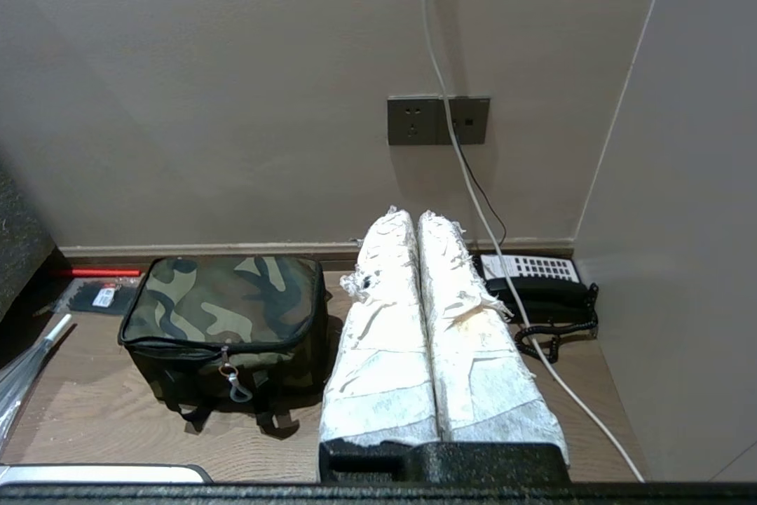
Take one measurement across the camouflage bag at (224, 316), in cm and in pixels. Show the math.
Actual size ≈ 26.7 cm
Edge pixels: (222, 406), (226, 256)
Size in pixels = √((226 − 222)² + (406 − 256)²) = 150 px
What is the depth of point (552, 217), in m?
0.947
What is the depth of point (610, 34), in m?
0.698
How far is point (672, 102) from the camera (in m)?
0.622
